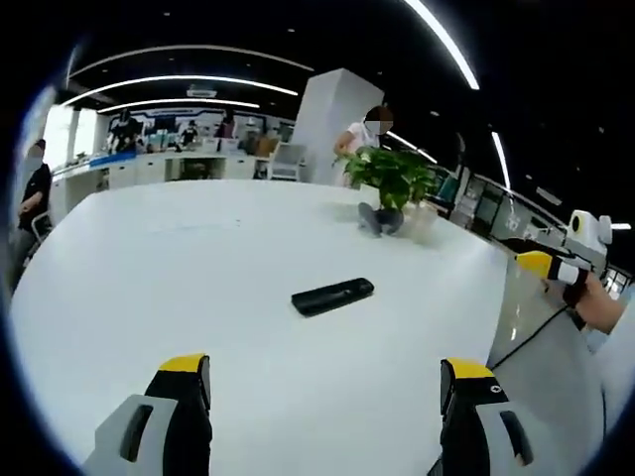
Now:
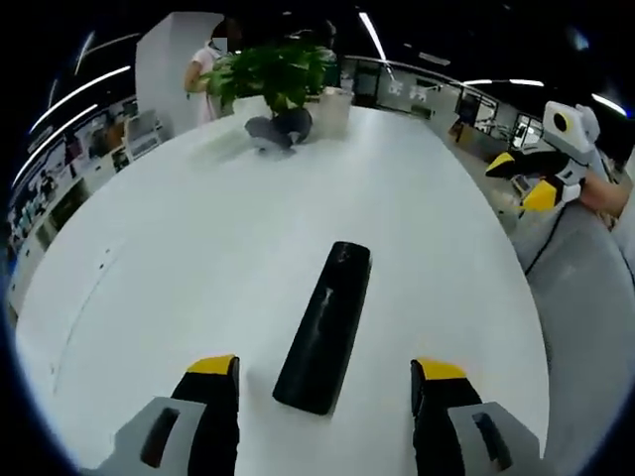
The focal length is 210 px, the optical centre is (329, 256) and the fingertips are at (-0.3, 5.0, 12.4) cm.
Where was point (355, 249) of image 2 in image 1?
[369, 285]
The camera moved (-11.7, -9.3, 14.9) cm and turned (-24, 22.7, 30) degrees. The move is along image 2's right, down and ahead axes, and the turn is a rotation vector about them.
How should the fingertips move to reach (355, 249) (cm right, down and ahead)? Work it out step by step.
In image 1: (369, 285)
Lens distortion: small
With the camera's turn undone = (369, 285) rotated by (24, -22.7, -30) degrees = (273, 195)
Parallax in x = 273 - 355 = -82 px
Pixels from centre = 273 - 329 = -56 px
Depth = (focal length * move right - pixels from centre * move ahead) / parallax = (210 * (-11.7) - (-56) * 14.9) / (-82) = (-2457 - (-834.4)) / (-82) = -1622.6 / (-82) = 19.8 cm
Right of the camera = (x - centre x) * depth / focal length = (355 - 329) * 19.8 / 210 = 2.5 cm
Down from the camera = (y - centre y) * depth / focal length = (249 - 256) * 19.8 / 210 = -0.7 cm
From the fingertips = (right, down, depth) - fingertips = (2.5, -0.7, 19.8) - (-0.3, 5.0, 12.4) = (2.8, -5.7, 7.4) cm
Between the fingers? no
